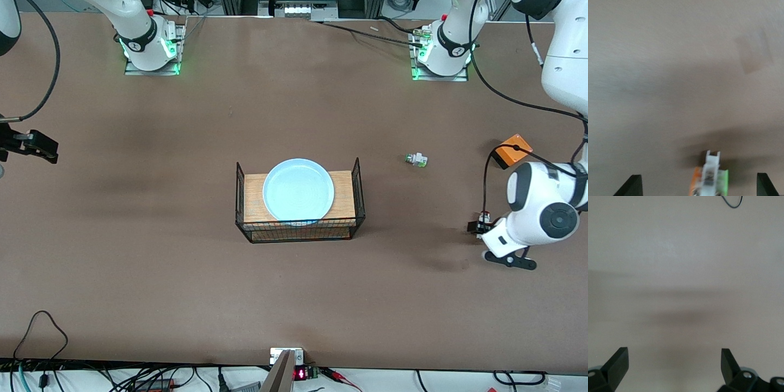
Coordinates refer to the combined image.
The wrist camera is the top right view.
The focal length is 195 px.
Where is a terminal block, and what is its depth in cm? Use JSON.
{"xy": [707, 192], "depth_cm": 14.4}
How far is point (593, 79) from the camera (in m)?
0.16
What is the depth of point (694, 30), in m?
0.14
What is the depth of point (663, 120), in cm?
16.6
